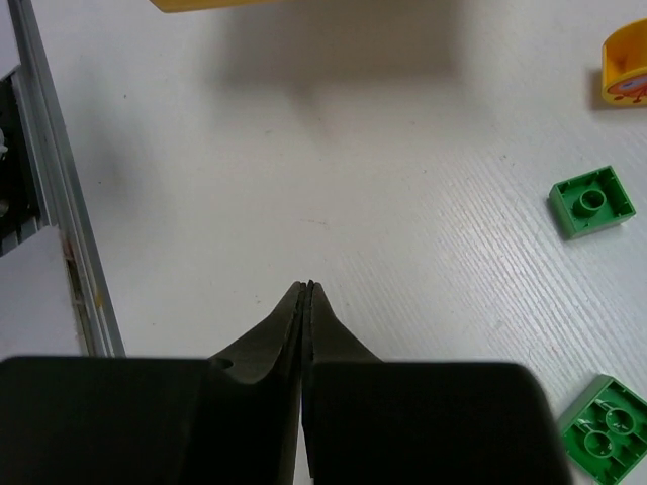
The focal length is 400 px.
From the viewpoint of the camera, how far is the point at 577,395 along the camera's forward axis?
0.746 ft

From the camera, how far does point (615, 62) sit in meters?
0.235

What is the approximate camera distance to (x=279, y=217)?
0.319 metres

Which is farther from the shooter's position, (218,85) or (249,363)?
(218,85)

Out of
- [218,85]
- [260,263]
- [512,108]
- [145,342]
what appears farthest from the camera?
[218,85]

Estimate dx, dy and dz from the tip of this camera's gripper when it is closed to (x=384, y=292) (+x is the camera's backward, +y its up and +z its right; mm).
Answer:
(-128, -14, 49)

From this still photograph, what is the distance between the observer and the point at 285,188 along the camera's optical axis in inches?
12.71

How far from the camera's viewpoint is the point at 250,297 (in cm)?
31.3

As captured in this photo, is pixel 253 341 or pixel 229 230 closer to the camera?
pixel 253 341

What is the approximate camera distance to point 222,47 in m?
0.380

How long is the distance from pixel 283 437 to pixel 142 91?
0.431 metres

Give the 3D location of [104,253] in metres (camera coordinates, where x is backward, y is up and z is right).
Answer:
(-0.377, -0.004, -0.210)

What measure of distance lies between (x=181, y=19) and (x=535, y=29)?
337 mm

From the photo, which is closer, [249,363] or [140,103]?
[249,363]

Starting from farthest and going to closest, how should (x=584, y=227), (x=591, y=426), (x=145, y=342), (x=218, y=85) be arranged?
(x=218, y=85)
(x=145, y=342)
(x=584, y=227)
(x=591, y=426)

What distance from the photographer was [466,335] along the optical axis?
25.4 centimetres

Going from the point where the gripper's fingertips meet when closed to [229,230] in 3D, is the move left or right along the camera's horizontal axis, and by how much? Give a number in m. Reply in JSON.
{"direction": "left", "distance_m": 0.073}

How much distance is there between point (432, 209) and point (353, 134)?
8.8cm

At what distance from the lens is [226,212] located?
33.7 centimetres

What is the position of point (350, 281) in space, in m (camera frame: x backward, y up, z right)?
(-0.288, -0.024, 0.019)

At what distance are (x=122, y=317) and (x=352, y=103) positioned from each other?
10.76 inches

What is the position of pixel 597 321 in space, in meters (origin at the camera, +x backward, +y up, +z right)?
(-0.231, -0.043, 0.162)

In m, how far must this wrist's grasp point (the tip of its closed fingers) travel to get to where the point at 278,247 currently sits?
0.168

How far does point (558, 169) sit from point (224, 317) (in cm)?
26.3

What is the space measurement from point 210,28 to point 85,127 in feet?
0.571

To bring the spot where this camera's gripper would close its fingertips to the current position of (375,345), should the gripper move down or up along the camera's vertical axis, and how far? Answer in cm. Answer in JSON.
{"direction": "down", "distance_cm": 5.0}

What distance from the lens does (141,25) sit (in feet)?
1.406
